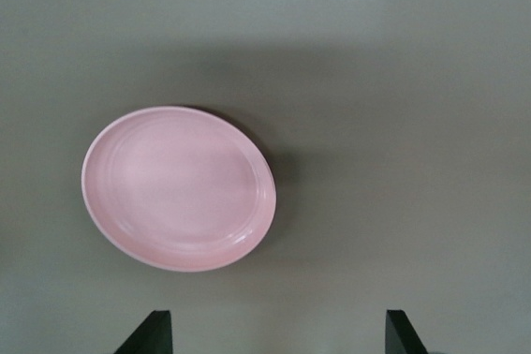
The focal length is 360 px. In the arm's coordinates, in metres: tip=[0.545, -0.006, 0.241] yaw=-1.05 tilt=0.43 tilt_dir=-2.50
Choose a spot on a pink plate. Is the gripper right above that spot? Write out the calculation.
Pink plate: pixel (178, 185)
Where the gripper would land: (278, 126)
Gap right in the image ≈ -0.114 m
Gap up in the image ≈ -0.062 m
Image right, in the arm's axes = (cos(yaw), sin(yaw)) = (cos(-1.05), sin(-1.05)) = (0.498, -0.867)
Image up, in the arm's axes = (-sin(yaw), cos(yaw)) = (0.867, 0.498)
Move = gap right × image right + gap up × image up = -0.114 × (0.498, -0.867) + (-0.062) × (0.867, 0.498) = (-0.111, 0.068) m
Target = tip + move = (0.545, -0.006) + (-0.111, 0.068) = (0.434, 0.062) m
Length of the move = √((-0.111)² + 0.068²) = 0.130 m
Lined up (within 0.02 m)? 0.130 ≥ 0.02, so no
